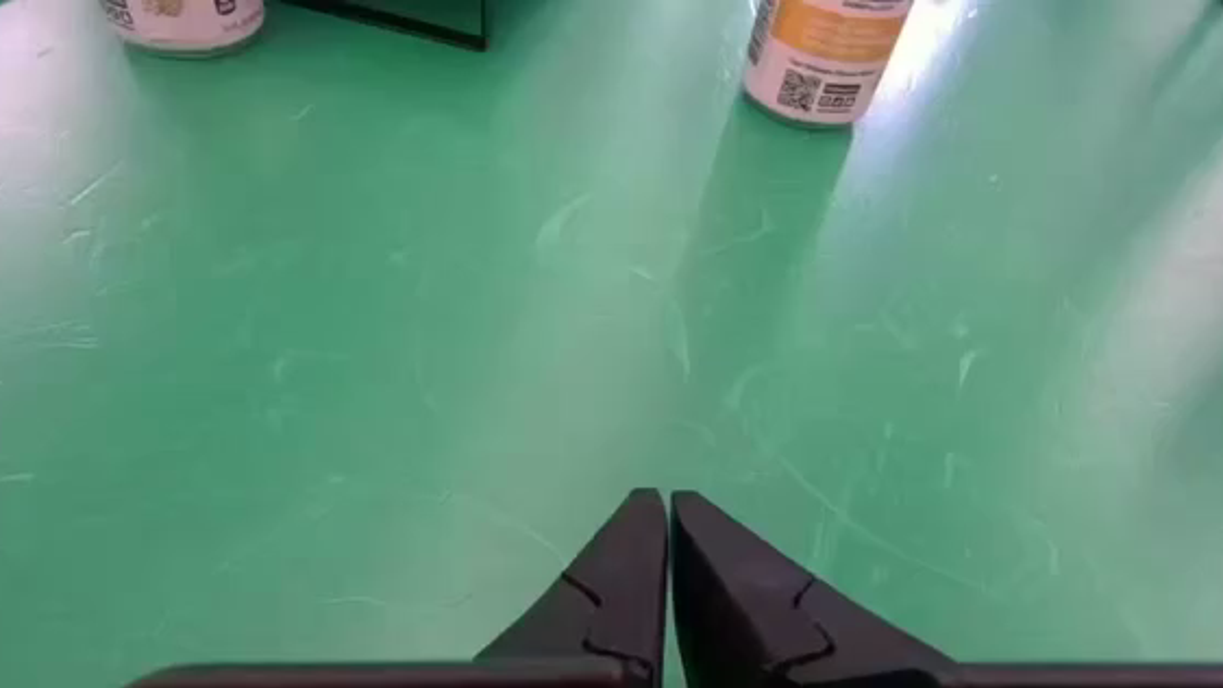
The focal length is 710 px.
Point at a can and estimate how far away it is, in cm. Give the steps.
Location: (823, 42)
Edges: (749, 63), (886, 63)
Size in pixels = 886 − 749 = 137 px
Real size ≈ 5.8 cm
Depth = focal length × real size / size in pixels = 710 × 5.8 / 137 = 30.1 cm
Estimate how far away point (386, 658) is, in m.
0.157
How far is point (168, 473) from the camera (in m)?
0.177
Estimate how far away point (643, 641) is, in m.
0.062
